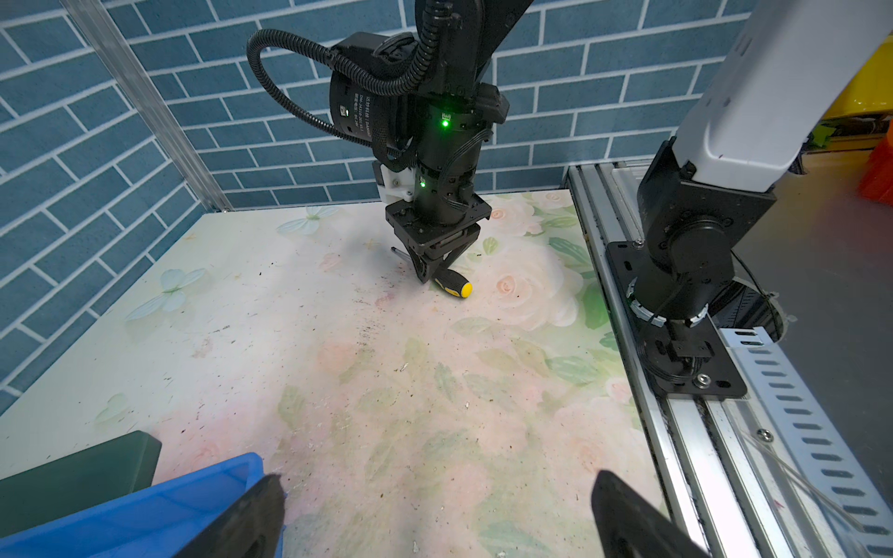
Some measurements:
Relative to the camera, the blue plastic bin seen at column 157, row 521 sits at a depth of 0.25 m.
